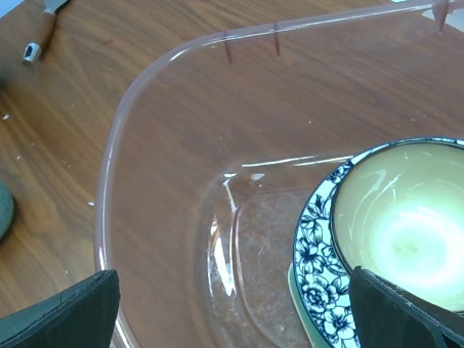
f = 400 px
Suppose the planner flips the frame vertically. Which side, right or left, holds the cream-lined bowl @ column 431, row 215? right
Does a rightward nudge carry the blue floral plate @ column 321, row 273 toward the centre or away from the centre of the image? away from the centre
